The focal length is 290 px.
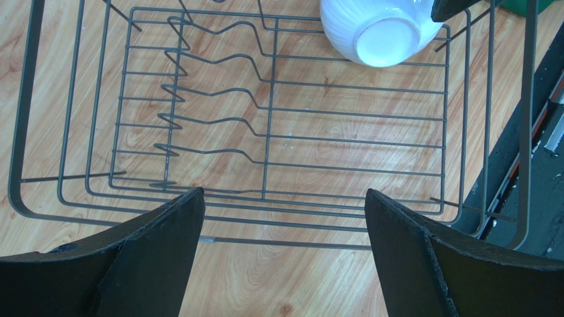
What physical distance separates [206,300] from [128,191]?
157 mm

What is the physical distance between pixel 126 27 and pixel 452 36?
392 millimetres

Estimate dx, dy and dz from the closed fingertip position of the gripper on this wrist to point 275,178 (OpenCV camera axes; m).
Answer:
(-0.012, 0.001, 0.185)

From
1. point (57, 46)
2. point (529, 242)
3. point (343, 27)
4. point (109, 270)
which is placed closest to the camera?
point (109, 270)

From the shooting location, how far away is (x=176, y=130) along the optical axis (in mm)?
341

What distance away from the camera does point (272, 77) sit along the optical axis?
13.37 inches

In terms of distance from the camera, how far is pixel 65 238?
1.103ft

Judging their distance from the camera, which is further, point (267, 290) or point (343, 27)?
point (267, 290)

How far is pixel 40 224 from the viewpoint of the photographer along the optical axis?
0.338m

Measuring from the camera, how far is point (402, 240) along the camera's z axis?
10.1cm

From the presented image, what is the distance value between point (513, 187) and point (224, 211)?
1.095 feet

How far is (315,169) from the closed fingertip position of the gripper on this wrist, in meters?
0.187

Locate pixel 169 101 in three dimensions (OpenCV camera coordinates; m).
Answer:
(-0.140, -0.071, 0.343)

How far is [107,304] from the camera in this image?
0.068 meters

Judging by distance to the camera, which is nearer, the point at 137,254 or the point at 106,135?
the point at 137,254

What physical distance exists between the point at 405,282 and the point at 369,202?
49 mm

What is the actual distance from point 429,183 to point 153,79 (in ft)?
1.149

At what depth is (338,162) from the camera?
1.092 ft

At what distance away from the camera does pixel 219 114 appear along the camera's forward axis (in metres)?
0.340

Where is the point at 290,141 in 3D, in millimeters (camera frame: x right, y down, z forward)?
(5, -23, 336)

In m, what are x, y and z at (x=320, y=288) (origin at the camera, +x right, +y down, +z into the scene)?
(0.039, 0.145, 0.325)

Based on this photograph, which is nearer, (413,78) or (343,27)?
(343,27)

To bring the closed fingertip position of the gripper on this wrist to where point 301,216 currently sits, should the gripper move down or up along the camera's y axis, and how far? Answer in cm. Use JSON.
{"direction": "down", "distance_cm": 4.5}

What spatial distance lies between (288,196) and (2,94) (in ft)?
1.220

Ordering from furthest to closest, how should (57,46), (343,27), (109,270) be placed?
(57,46)
(343,27)
(109,270)

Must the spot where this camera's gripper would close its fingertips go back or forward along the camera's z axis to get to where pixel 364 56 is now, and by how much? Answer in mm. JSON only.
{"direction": "forward", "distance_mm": 108}

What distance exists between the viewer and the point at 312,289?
1.067 feet
